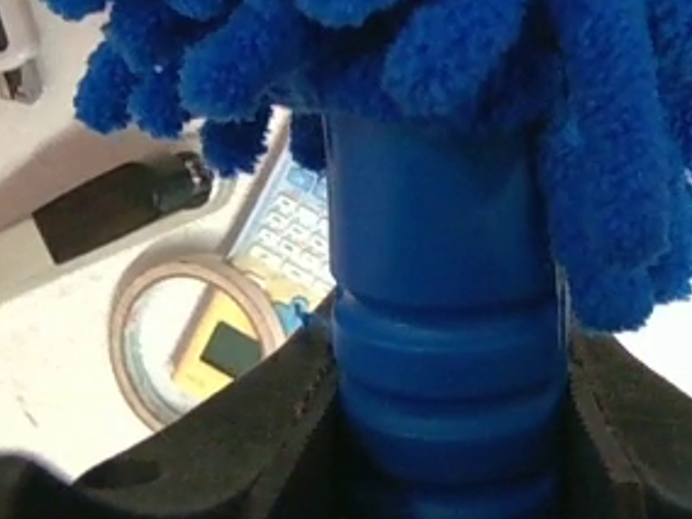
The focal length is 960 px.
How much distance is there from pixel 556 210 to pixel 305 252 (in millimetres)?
347

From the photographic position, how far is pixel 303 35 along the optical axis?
0.09 m

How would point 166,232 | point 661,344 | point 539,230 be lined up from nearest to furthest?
1. point 539,230
2. point 661,344
3. point 166,232

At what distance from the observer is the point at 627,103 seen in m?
0.08

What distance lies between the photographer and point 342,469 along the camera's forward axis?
10.5cm

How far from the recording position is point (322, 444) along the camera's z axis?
93 millimetres

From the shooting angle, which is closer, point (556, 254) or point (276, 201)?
point (556, 254)

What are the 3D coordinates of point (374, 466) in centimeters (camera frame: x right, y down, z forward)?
(0.3, 2.1, 10.2)

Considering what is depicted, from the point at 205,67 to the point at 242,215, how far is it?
363 mm

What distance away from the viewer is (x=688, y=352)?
421 millimetres

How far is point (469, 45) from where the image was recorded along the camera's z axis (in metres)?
0.08

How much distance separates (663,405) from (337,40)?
1.86 inches

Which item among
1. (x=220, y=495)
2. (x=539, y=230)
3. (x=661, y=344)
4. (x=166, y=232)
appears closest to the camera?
(x=220, y=495)

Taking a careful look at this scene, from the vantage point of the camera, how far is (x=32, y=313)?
0.49m

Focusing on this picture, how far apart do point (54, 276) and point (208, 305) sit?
0.228ft

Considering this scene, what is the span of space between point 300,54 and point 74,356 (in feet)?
1.40

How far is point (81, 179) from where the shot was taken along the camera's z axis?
0.47 m

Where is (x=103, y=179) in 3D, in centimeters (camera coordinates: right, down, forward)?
(-9.9, -3.4, 40.9)

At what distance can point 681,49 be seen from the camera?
8.6 centimetres

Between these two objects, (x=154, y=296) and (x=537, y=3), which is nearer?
(x=537, y=3)

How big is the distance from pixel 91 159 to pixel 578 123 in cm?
40.9

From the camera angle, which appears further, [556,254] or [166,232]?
[166,232]

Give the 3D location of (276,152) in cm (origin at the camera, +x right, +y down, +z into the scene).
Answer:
(-3.1, -4.9, 44.2)
